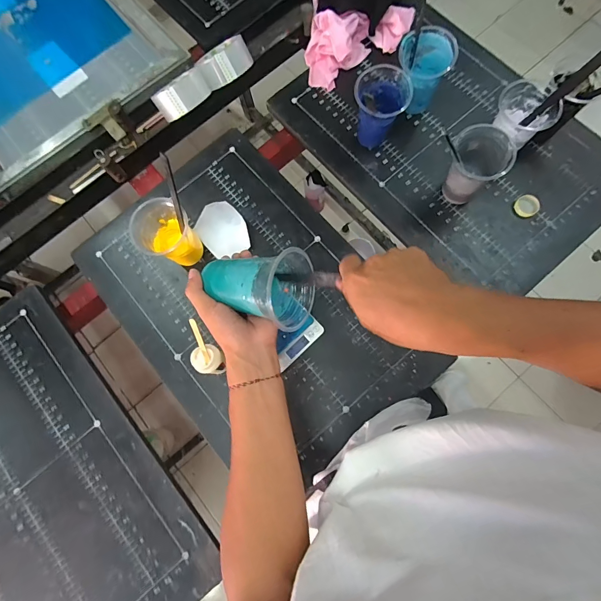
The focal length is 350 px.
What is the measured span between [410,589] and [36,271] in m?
1.614

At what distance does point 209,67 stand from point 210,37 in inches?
6.53

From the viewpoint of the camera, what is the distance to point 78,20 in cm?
76.1

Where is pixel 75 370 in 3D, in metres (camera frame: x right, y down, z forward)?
(-0.383, 0.119, 0.600)

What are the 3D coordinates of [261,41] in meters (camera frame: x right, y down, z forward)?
(-0.080, -0.540, 0.733)

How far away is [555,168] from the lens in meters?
0.623

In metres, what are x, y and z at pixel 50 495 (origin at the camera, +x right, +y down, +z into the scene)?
(-0.396, 0.309, 0.557)

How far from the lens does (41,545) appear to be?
0.544m

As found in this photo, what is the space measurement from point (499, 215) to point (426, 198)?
0.413 feet

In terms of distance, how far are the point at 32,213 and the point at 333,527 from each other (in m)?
0.744

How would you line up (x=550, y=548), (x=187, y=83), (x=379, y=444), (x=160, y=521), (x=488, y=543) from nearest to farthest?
1. (x=550, y=548)
2. (x=488, y=543)
3. (x=379, y=444)
4. (x=160, y=521)
5. (x=187, y=83)

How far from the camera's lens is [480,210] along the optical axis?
0.619 meters

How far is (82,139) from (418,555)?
815 mm

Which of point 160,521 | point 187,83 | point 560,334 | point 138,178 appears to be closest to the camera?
point 560,334

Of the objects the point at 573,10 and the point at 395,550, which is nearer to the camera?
the point at 395,550

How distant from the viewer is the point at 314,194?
1361 mm

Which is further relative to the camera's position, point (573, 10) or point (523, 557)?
point (573, 10)

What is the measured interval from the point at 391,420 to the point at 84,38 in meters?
0.965

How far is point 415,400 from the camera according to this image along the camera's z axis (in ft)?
1.676

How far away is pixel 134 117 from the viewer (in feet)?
2.267

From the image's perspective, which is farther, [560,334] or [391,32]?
[391,32]

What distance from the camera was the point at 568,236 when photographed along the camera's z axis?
1.945 feet

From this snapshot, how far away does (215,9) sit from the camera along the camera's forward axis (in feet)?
2.456
